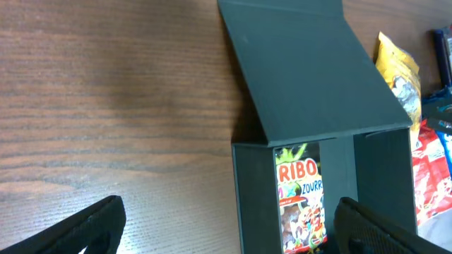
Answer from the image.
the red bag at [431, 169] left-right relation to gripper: right
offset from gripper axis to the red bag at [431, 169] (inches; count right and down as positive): [12.8, 5.9]
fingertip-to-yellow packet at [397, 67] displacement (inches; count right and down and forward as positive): [10.2, -0.1, 11.1]
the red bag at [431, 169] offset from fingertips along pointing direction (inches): 9.0
